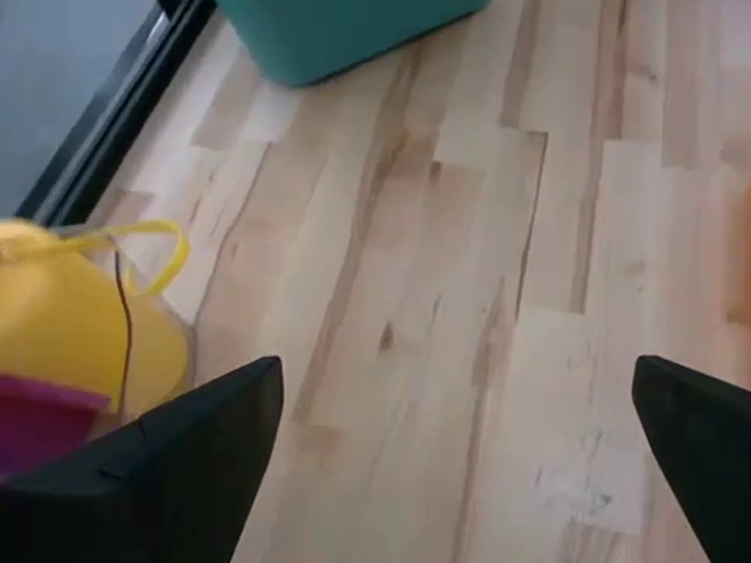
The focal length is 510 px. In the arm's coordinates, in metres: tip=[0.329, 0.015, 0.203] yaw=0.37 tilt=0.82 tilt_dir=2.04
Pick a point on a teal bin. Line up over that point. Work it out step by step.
Teal bin: pixel (309, 38)
Going straight down, the gripper lands at: (472, 482)
Error right in the picture ≈ -0.114 m
Error up in the picture ≈ 0.335 m
Picture right, in the arm's axes = (cos(yaw), sin(yaw)) = (cos(0.37), sin(0.37)) = (0.932, 0.362)
Picture up, in the arm's axes = (-sin(yaw), cos(yaw)) = (-0.362, 0.932)
Move = error right · picture right + error up · picture up = -0.114 · (0.932, 0.362) + 0.335 · (-0.362, 0.932) = (-0.228, 0.271) m
New position = tip + move = (0.329, 0.015) + (-0.228, 0.271) = (0.101, 0.286) m
Length of the move = √((-0.228)² + 0.271²) = 0.354 m
Lined up to begin with (within 0.02 m)? 0.354 ≥ 0.02, so no
